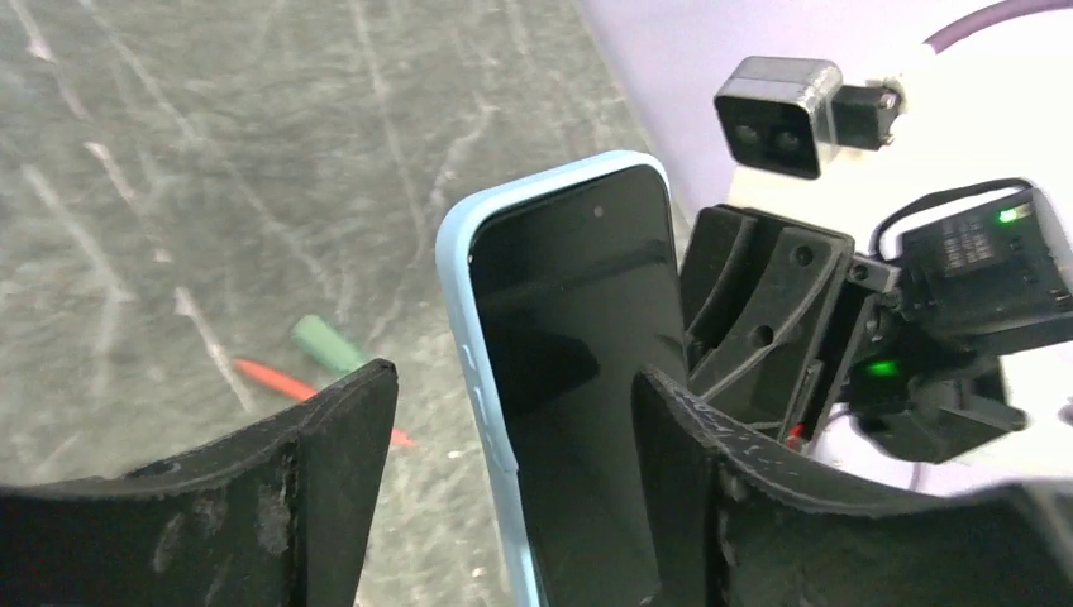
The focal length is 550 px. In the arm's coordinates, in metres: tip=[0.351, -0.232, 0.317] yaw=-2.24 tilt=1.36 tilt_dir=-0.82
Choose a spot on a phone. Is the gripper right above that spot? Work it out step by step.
Phone: at (575, 367)
Where the gripper would land: (512, 370)
Error right in the image ~ 0.014 m
Error up in the image ~ 0.001 m
Image right, in the arm's axes = (cos(yaw), sin(yaw)) = (cos(-2.24), sin(-2.24)) = (-0.620, -0.784)
Image up, in the arm's axes = (-sin(yaw), cos(yaw)) = (0.784, -0.620)
Move = error right * image right + error up * image up = 0.014 * (-0.620, -0.784) + 0.001 * (0.784, -0.620) = (-0.008, -0.012) m
Target = tip + move = (0.351, -0.232) + (-0.008, -0.012) = (0.343, -0.244) m
Distance to move = sqrt((-0.008)**2 + (-0.012)**2) = 0.014 m
Lined up (within 0.02 m)? 0.014 < 0.02, so yes
